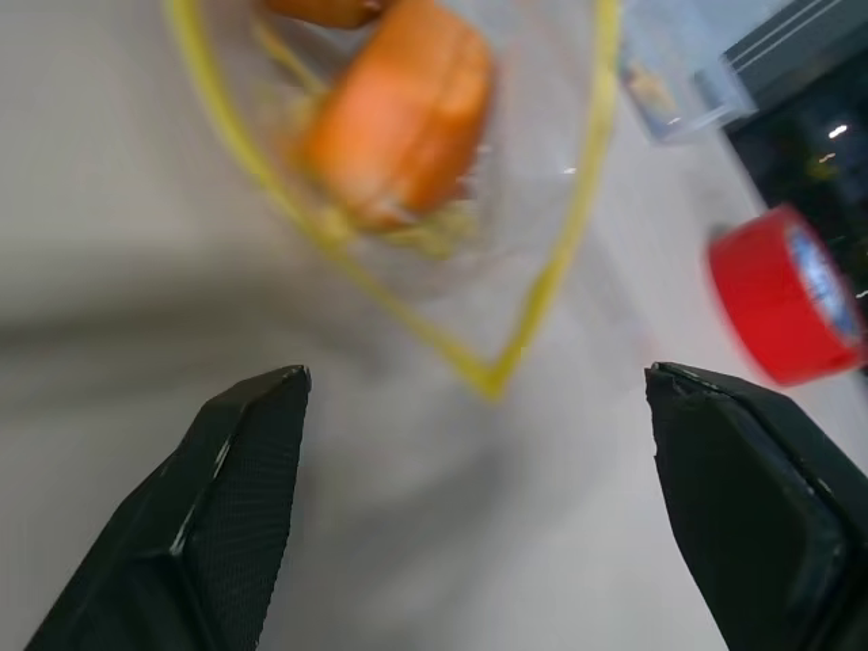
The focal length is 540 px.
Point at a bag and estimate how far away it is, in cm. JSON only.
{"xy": [465, 257], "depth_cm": 16.5}
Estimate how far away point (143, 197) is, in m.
0.106
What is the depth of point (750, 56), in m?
0.639
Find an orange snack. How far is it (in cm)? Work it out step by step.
Position in the image: (389, 143)
Edges: (344, 75), (470, 165)
Size in pixels = sqrt((470 - 344)**2 + (165 - 75)**2) = 155 px
Actual size ~ 3.9 cm
Distance from the camera = focal length * actual size / size in pixels = 540 * 3.9 / 155 = 13.6 cm
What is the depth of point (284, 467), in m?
0.083
